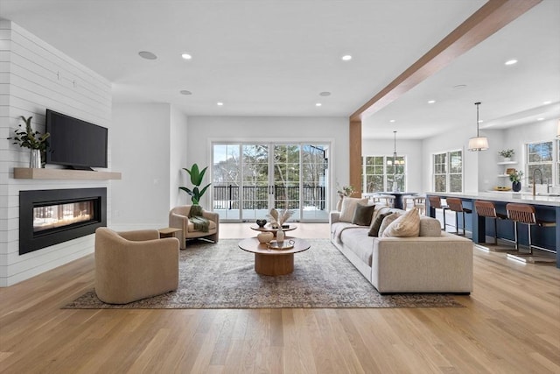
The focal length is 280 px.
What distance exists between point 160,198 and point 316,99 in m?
4.06

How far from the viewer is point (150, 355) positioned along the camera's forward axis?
195cm

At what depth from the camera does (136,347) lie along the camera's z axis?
6.66 feet

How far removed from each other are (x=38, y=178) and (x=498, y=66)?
21.1 ft

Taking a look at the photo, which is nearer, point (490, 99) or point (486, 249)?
point (486, 249)

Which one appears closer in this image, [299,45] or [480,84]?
[299,45]

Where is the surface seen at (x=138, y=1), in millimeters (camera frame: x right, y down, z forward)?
(-1394, -1829, 2801)

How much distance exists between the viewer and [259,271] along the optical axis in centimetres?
352

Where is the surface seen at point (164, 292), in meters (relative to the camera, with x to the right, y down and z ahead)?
(-1.19, 1.08, 2.93)

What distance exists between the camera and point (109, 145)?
5102 mm

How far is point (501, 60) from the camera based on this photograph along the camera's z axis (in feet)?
13.4

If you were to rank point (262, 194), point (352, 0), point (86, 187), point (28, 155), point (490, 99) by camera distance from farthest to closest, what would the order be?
point (262, 194) → point (490, 99) → point (86, 187) → point (28, 155) → point (352, 0)

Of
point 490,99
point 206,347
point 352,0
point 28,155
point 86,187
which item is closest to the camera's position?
point 206,347

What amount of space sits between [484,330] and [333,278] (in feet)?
4.89

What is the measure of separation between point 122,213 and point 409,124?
824cm

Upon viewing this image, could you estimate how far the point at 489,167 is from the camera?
8.71m

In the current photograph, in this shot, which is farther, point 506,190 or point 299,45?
point 506,190

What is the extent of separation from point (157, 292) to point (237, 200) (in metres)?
4.95

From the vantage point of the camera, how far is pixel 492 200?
4.99 meters

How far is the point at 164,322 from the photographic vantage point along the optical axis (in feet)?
7.77

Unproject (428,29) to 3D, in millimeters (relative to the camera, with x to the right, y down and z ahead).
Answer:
(1702, -1808, 3260)

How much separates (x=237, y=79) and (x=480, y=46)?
354 cm

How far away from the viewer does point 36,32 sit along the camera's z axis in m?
3.45
